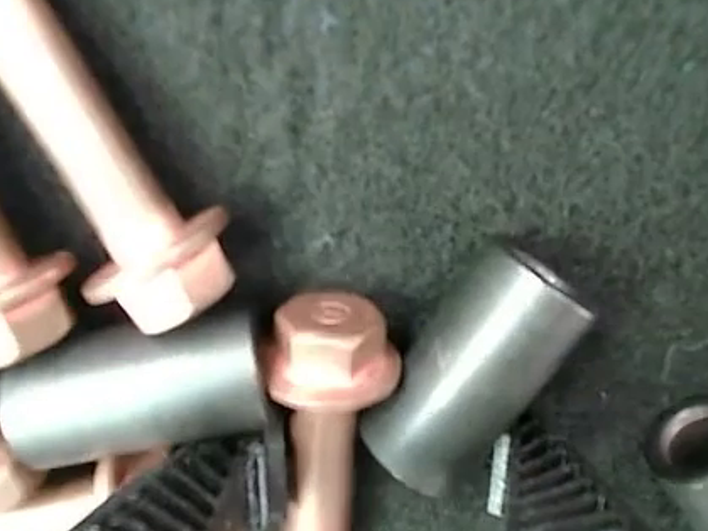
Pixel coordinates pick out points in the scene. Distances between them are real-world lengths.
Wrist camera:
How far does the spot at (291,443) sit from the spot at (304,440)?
Best guess: 0.004 metres.
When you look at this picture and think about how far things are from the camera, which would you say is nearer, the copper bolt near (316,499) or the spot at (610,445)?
The copper bolt near (316,499) sits closer.
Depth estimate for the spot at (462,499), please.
About 0.156 metres from the camera.
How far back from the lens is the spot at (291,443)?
Approximately 0.128 metres.
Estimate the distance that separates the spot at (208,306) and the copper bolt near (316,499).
roughly 0.039 metres
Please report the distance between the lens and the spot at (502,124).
The camera is 0.134 metres from the spot at (502,124).
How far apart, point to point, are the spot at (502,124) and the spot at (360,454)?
0.068 metres or so.
